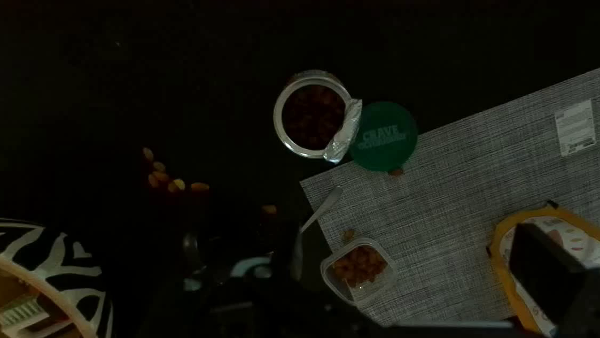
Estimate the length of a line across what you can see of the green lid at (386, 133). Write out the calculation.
Actual span ≈ 8.6 cm
Opposite edges: (374, 170), (397, 104)
Span in the image = sqrt((397 - 374)^2 + (170 - 104)^2) = 70 px
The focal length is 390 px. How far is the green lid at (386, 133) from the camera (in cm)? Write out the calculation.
Depth = focal length * actual span / span in the image = 390 * 8.6 / 70 = 47.9 cm
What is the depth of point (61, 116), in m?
0.46
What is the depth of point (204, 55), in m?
0.44
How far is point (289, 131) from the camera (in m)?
0.43
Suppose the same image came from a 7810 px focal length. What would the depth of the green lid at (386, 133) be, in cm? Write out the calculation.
Depth = focal length * actual span / span in the image = 7810 * 8.6 / 70 = 959.5 cm
